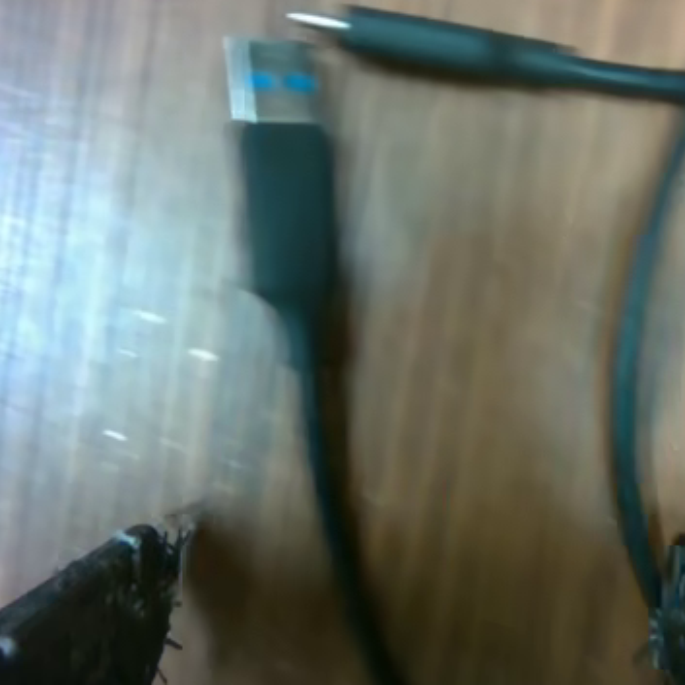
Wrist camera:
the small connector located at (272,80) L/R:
left
